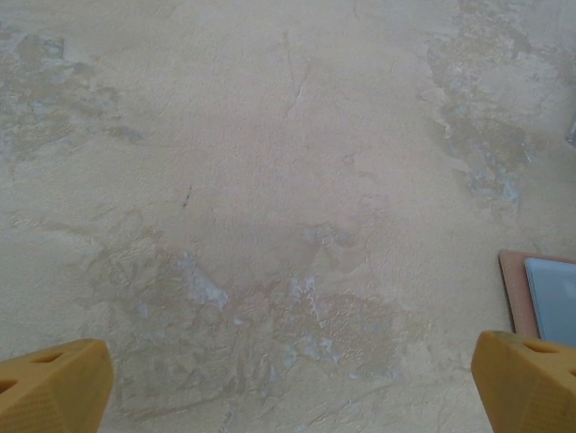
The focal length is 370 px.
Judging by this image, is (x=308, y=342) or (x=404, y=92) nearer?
(x=308, y=342)

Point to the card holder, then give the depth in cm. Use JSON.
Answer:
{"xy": [514, 293], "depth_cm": 22.5}

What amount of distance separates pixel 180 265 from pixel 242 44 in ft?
0.548

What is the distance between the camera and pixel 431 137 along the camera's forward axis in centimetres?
26.7

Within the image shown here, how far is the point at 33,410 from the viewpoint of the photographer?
6.7 cm

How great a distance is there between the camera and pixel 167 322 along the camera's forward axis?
17.6 cm

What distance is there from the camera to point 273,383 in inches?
6.92

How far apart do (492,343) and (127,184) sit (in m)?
0.184

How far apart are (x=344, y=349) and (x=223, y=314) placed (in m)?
0.066

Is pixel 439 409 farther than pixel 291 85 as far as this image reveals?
No

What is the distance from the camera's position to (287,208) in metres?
0.216

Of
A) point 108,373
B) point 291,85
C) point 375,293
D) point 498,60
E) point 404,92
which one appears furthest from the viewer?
point 498,60

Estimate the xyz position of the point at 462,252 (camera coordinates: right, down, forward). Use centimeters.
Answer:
(11.1, 2.3, 23.3)

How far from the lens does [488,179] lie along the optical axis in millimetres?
264

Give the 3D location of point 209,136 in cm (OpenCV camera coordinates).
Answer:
(-4.8, -4.9, 22.4)

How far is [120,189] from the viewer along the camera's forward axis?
0.197 meters

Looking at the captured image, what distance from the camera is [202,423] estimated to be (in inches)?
6.38

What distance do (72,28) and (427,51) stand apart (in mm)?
268
